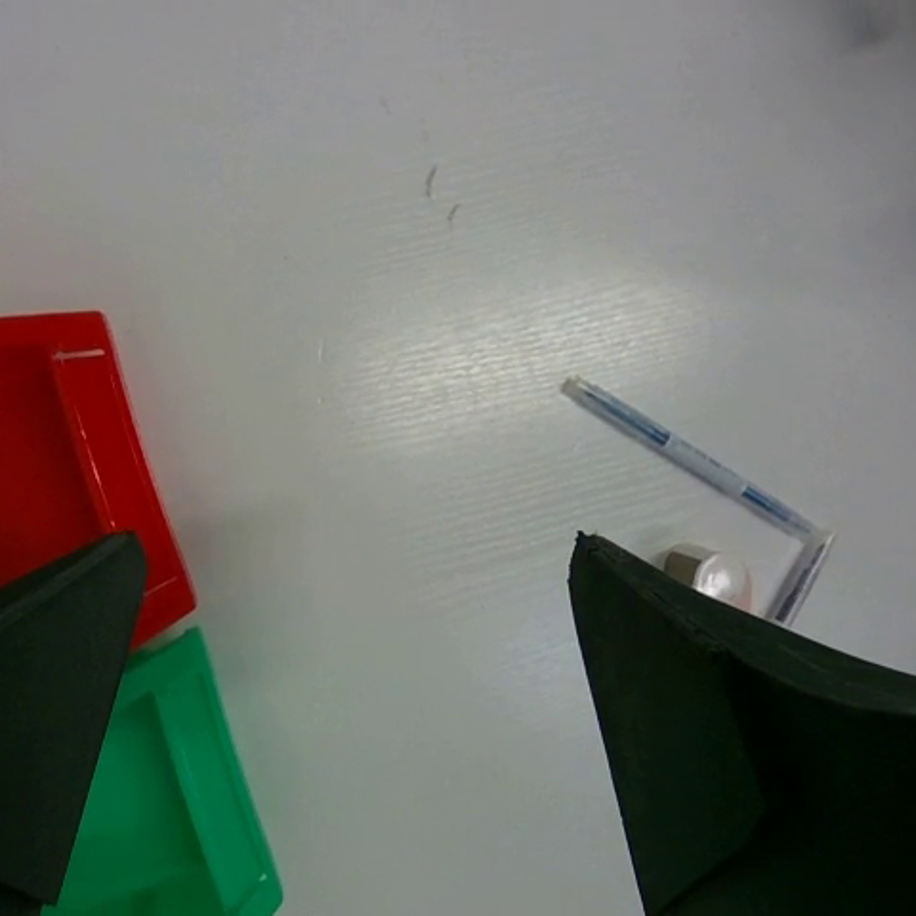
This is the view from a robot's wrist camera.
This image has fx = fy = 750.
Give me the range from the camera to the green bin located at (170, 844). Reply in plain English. The green bin lies at roughly 31.7 centimetres from the camera.
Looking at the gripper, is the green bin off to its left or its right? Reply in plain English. To grasp the green bin, the jaws have to slide left.
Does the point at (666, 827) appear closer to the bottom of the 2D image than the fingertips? Yes.
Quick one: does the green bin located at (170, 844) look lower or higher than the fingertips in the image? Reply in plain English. The green bin located at (170, 844) is lower in the image.
